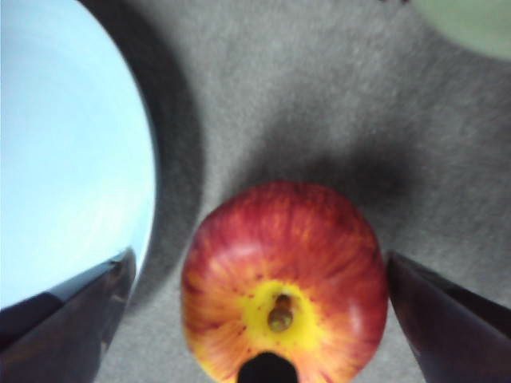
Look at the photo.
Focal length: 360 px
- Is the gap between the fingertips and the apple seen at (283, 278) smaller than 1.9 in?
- yes
